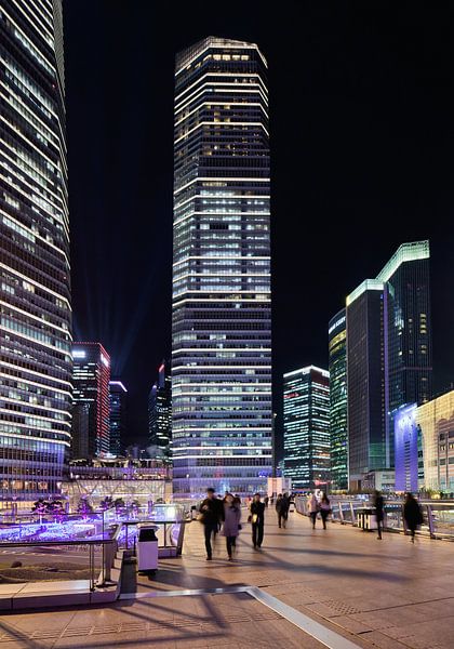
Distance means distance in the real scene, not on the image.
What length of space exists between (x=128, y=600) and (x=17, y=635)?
8.91 ft

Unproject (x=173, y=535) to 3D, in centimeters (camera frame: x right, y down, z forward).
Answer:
(-152, 599, 1922)

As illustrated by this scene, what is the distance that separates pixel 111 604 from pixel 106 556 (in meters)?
1.12

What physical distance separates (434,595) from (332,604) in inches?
75.4

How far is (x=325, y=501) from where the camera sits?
31.5 metres

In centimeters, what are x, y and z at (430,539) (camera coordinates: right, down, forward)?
(696, 732, 2314)

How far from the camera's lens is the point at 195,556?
18875 mm

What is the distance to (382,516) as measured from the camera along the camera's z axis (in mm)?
26172

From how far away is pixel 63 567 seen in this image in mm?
21484

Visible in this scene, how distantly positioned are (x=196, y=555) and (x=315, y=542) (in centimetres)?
533

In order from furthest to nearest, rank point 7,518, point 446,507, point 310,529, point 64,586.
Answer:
point 310,529 > point 446,507 > point 7,518 > point 64,586

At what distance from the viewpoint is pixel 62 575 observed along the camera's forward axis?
2030cm

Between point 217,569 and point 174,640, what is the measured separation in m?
6.95

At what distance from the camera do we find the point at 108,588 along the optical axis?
12.0 m

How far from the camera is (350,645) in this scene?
8555 millimetres

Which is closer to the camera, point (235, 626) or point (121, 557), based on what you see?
point (235, 626)

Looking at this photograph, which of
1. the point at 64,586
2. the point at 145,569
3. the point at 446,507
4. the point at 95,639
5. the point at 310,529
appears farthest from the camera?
the point at 310,529

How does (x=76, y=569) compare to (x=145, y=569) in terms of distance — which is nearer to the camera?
(x=145, y=569)

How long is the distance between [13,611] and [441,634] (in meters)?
6.79

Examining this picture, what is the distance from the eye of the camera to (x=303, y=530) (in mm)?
29469

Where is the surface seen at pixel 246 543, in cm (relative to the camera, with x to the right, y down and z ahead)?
(68, 750, 2322)

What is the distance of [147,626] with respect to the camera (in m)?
9.98

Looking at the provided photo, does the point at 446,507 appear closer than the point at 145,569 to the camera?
No
